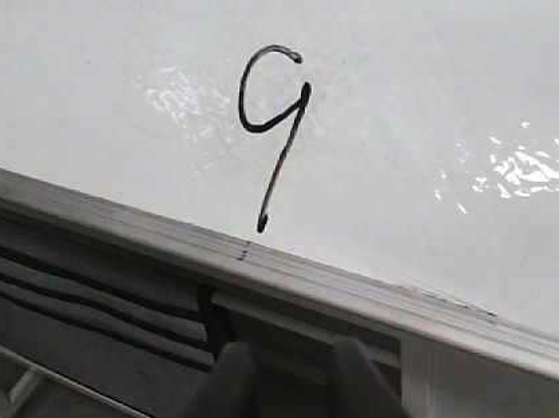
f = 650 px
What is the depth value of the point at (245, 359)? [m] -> 0.104 m
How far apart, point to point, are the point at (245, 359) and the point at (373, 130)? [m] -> 0.230 m
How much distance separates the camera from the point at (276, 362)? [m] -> 0.528 m
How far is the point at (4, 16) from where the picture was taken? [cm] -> 41.5 cm
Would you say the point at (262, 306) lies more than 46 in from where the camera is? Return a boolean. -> False
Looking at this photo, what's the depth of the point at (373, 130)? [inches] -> 12.6 in
